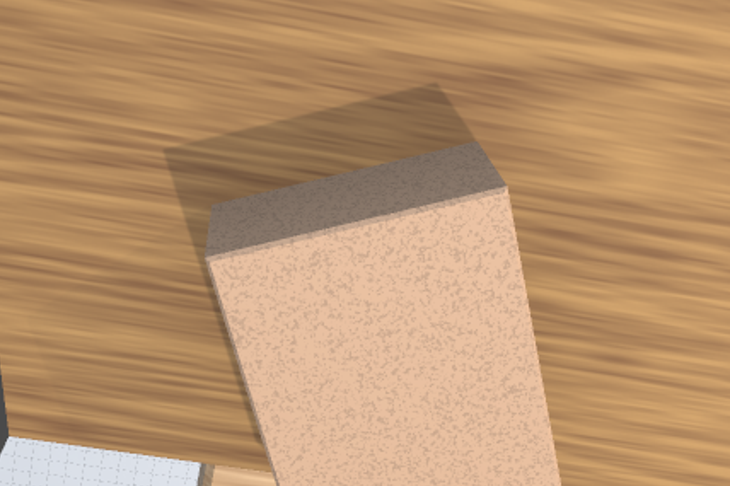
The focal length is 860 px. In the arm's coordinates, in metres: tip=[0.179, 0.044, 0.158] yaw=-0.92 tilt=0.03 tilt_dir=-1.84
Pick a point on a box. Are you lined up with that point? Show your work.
Box: at (388, 345)
Where the gripper would land: (381, 145)
Gap right in the image ≈ -0.001 m
Gap up in the image ≈ -0.031 m
Image right, in the arm's axes = (cos(yaw), sin(yaw)) = (cos(-0.92), sin(-0.92)) = (0.606, -0.796)
Image up, in the arm's axes = (-sin(yaw), cos(yaw)) = (0.796, 0.606)
Move = gap right × image right + gap up × image up = -0.001 × (0.606, -0.796) + (-0.031) × (0.796, 0.606) = (-0.025, -0.018) m
Goal = tip + move = (0.179, 0.044) + (-0.025, -0.018) = (0.154, 0.026) m
Distance to move = √((-0.025)² + (-0.018)²) = 0.031 m
Lined up (within 0.02 m)? 0.031 ≥ 0.02, so no
